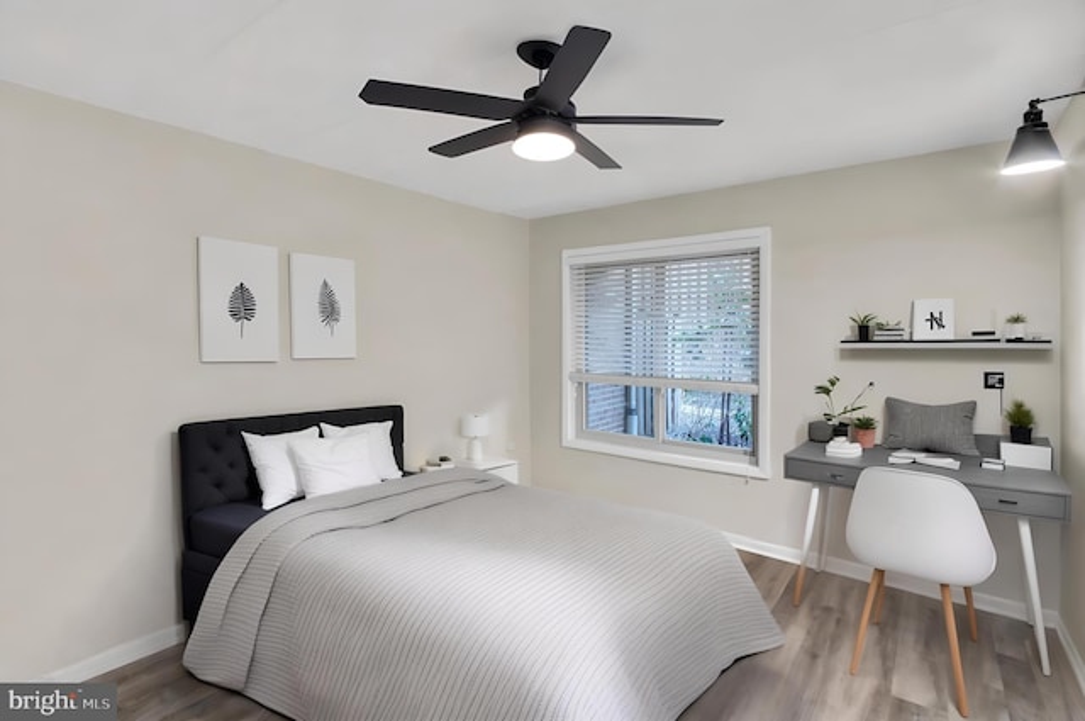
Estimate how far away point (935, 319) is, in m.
3.148
